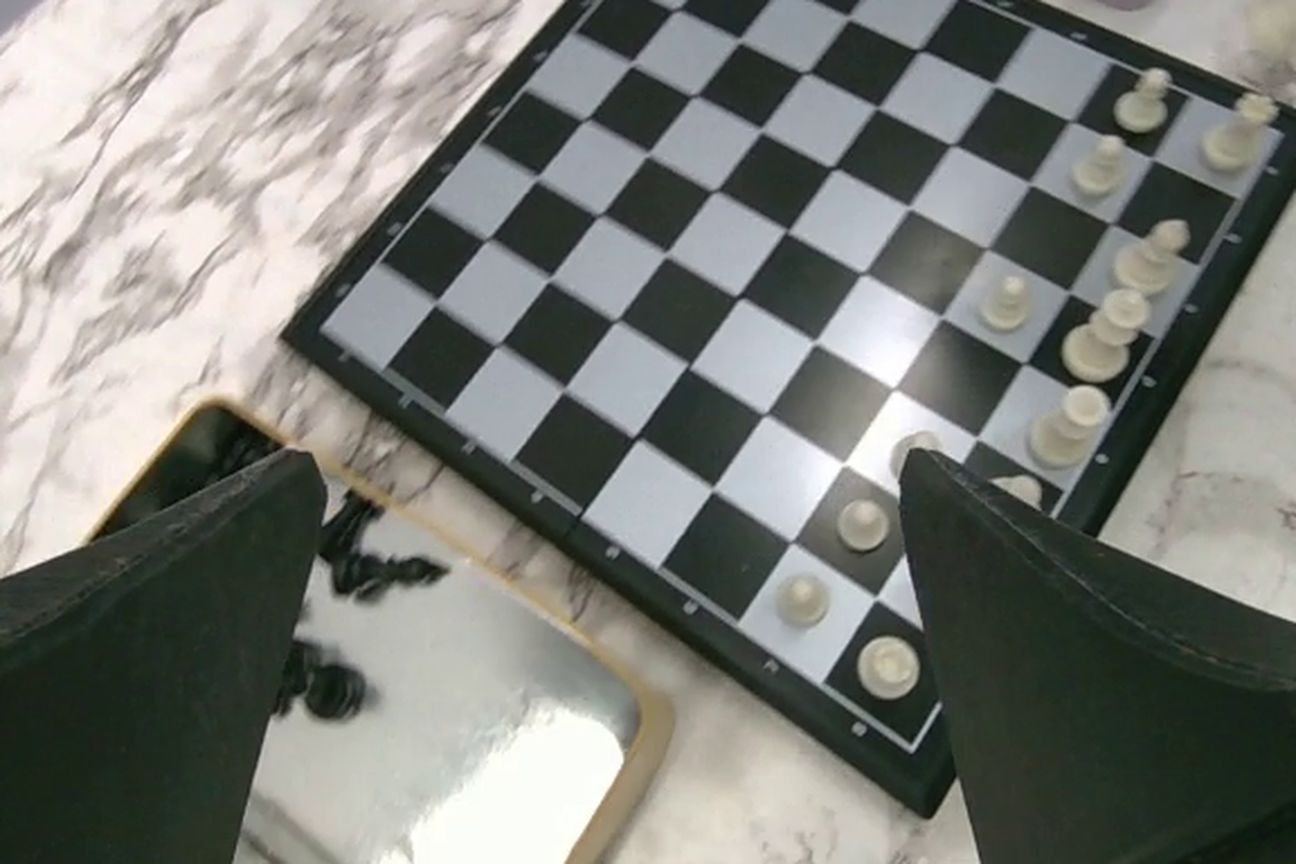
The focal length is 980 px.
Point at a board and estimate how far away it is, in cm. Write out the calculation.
Position in the image: (642, 309)
Edge pixels: (484, 97), (1130, 473)
Size in the image = √((1130 − 484)² + (473 − 97)²) = 747 px
Real size ≈ 28.0 cm
Depth = focal length × real size ÷ size in the image = 980 × 28.0 ÷ 747 = 36.7 cm
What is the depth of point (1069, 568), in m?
0.095
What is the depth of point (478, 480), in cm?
34.3
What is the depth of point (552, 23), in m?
0.414
